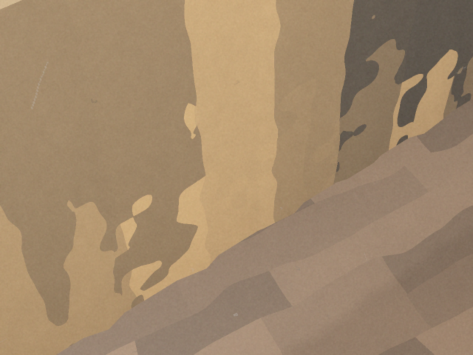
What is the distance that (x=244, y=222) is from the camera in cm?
37.5

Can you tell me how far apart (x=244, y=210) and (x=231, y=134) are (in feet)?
0.182

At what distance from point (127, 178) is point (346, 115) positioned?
119 millimetres

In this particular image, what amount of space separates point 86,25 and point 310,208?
0.255 meters

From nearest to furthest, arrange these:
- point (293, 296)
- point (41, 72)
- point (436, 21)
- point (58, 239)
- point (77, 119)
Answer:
point (41, 72) → point (77, 119) → point (58, 239) → point (436, 21) → point (293, 296)

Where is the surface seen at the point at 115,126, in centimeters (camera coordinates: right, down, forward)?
(-4.2, -1.8, 27.9)

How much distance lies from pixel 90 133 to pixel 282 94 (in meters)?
0.089

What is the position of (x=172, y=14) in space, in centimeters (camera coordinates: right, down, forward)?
(-2.1, -5.3, 26.0)

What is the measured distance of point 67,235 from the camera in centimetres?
30.0

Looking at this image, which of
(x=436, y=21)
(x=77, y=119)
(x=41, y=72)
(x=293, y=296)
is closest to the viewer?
(x=41, y=72)

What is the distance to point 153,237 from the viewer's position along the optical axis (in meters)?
0.337

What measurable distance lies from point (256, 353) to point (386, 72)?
0.523ft

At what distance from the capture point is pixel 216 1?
269 mm

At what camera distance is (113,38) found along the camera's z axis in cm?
25.1

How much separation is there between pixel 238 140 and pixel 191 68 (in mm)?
56

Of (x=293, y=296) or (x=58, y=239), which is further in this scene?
(x=293, y=296)

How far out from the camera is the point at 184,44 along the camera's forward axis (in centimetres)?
27.2

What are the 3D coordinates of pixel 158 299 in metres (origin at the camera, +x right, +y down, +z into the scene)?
(-0.042, 0.066, 0.435)

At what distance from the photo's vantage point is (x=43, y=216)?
286 mm

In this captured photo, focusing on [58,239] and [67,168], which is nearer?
[67,168]

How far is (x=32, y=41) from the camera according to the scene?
0.233 metres

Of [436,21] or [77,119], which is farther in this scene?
[436,21]

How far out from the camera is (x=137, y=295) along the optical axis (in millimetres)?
359
